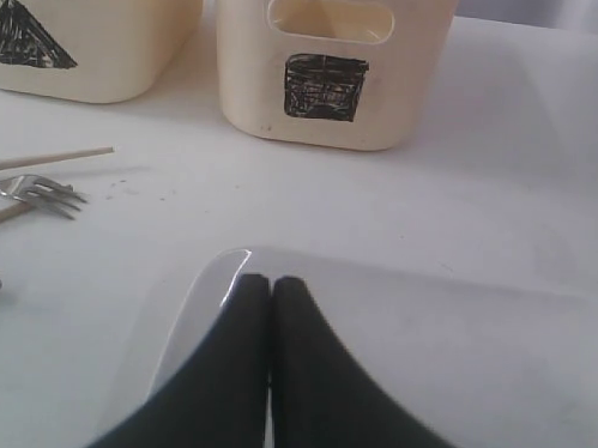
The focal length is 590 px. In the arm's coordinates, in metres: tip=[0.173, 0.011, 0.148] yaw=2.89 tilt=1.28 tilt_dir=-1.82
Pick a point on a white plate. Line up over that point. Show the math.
White plate: pixel (463, 363)
Where the gripper would land: below the image
Gap right in the image ≈ 0.106 m
Gap up in the image ≈ 0.105 m
Image right, in the arm's axes = (cos(yaw), sin(yaw)) = (cos(2.89), sin(2.89)) = (-0.969, 0.249)
Image up, in the arm's axes = (-sin(yaw), cos(yaw)) = (-0.249, -0.969)
Move = gap right × image right + gap up × image up = 0.106 × (-0.969, 0.249) + 0.105 × (-0.249, -0.969) = (-0.129, -0.075) m
Goal = tip + move = (0.173, 0.011) + (-0.129, -0.075) = (0.044, -0.064) m
Distance to move = √((-0.129)² + (-0.075)²) = 0.149 m
Already lined up (within 0.02 m)? 0.149 ≥ 0.02, so no
